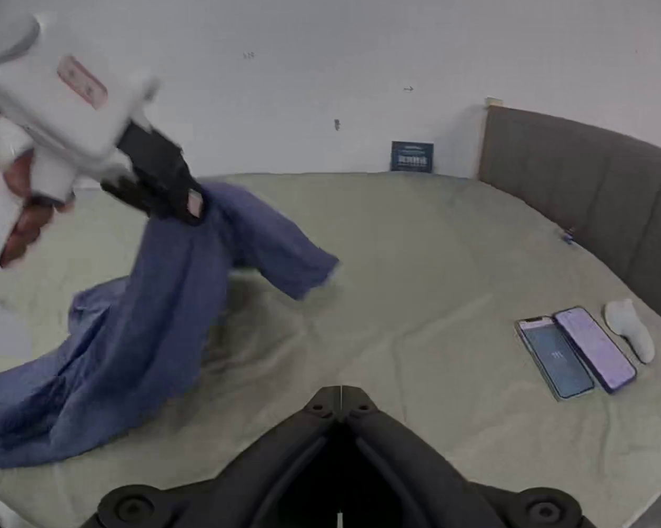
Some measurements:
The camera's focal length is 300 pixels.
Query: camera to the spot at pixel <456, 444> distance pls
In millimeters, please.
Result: 243 millimeters
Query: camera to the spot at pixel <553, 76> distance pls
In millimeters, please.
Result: 882 millimeters
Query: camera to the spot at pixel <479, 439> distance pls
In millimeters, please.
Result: 244 millimeters
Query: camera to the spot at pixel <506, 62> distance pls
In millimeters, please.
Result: 882 millimeters
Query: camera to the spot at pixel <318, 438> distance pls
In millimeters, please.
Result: 77 millimeters
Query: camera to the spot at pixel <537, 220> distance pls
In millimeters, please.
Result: 626 millimeters
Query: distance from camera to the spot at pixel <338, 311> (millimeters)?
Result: 412 millimeters
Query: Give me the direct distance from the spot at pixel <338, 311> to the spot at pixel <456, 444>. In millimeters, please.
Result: 231 millimeters
